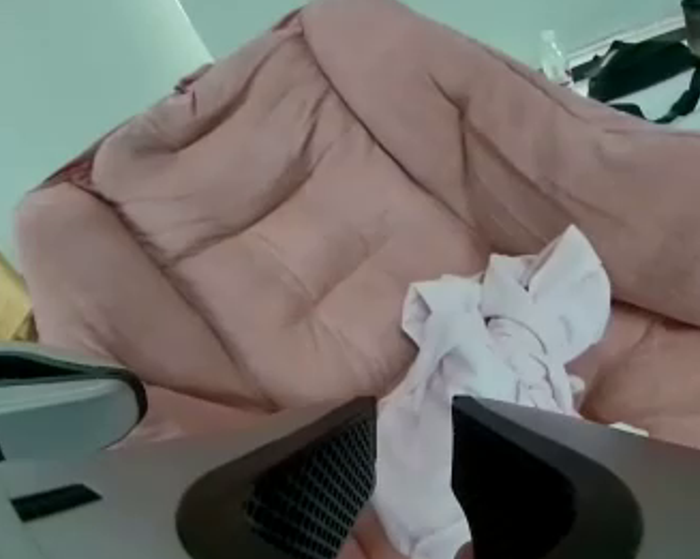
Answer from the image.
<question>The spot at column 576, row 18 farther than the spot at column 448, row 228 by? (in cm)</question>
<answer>12.7</answer>
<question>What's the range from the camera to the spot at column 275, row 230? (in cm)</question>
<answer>44.9</answer>
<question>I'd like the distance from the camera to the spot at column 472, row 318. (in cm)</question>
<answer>27.7</answer>
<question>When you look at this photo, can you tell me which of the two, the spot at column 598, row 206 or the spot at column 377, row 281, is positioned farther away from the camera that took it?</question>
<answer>spot at column 377, row 281</answer>
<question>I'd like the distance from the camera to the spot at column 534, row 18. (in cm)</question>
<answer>56.3</answer>
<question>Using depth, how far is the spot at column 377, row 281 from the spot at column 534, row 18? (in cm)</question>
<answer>78.0</answer>
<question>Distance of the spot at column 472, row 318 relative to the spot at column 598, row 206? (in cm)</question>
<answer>15.3</answer>
